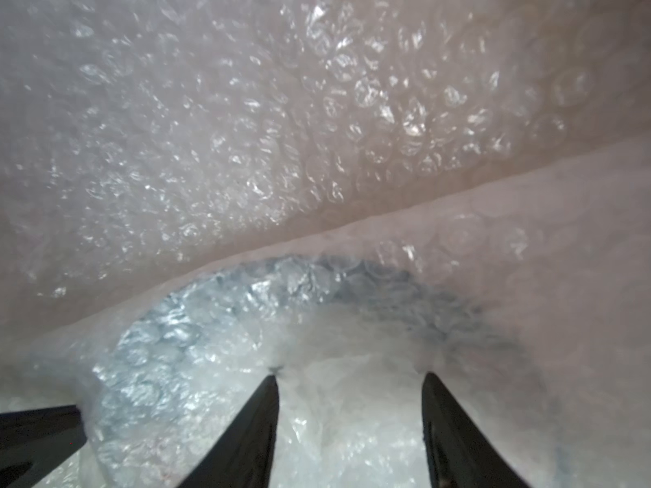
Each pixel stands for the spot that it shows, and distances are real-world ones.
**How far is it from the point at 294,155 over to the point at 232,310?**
63 mm

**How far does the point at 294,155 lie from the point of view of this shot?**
101 mm

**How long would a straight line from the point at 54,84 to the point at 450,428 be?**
178 mm

